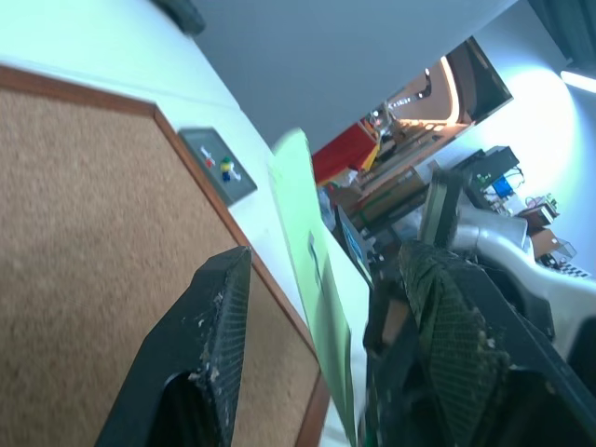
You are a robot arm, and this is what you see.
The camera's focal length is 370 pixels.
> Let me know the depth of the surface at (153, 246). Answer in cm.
Approximately 22.2 cm.
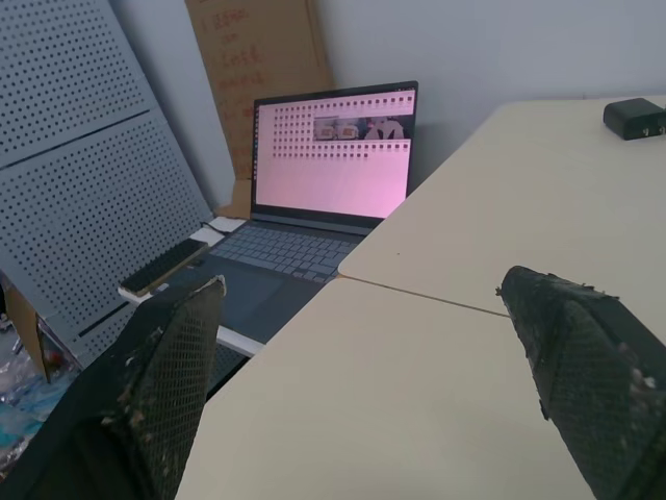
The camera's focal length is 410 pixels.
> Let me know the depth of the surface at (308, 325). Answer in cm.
Approximately 30.7 cm.
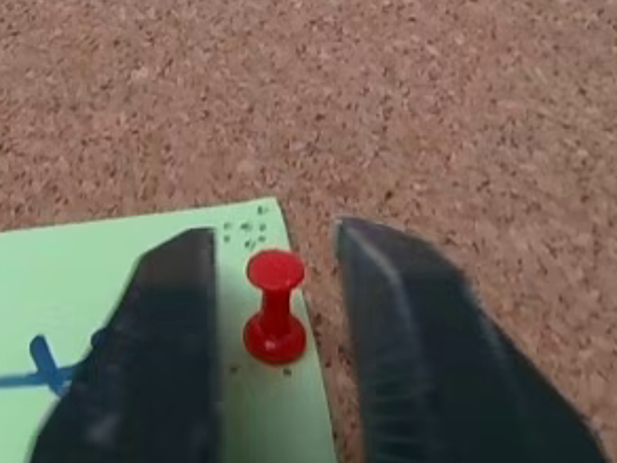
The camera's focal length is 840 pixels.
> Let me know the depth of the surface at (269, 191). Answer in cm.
Approximately 12.3 cm.
